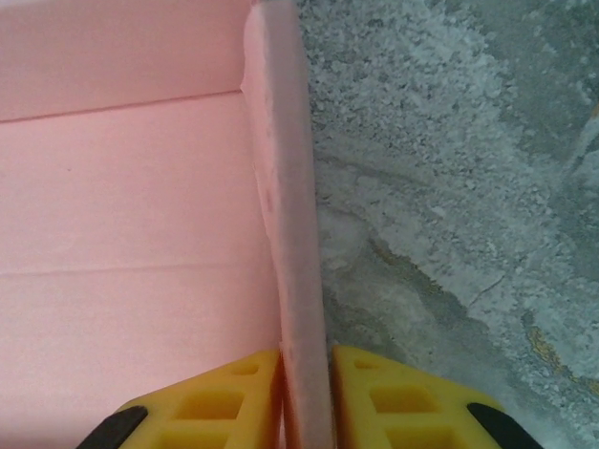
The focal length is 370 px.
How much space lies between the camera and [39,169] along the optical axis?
101mm

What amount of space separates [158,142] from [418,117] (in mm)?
65

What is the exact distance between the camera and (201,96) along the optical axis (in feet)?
0.303

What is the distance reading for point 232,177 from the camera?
93 mm

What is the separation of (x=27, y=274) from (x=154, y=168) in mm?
50

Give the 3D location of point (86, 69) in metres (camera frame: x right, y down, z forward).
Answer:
(-0.053, -0.039, 0.093)

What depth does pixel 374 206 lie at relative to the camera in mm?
91

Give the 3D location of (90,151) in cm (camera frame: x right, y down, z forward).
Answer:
(-5.5, -1.9, 9.8)

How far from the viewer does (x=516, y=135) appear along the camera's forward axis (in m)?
0.084

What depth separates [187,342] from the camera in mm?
101

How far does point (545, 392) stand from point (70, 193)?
13.3cm

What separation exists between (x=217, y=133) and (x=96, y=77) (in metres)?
0.034

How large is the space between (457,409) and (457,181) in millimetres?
50

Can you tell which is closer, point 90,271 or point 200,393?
point 200,393

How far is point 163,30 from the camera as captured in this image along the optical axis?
88 millimetres

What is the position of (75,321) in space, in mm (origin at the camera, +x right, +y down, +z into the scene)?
(-63, 27, 105)

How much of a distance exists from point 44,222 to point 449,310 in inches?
4.35

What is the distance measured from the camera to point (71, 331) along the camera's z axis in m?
0.106

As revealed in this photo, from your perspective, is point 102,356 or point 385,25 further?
point 102,356

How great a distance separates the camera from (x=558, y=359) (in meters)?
0.090

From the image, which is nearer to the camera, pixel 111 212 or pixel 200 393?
pixel 200 393
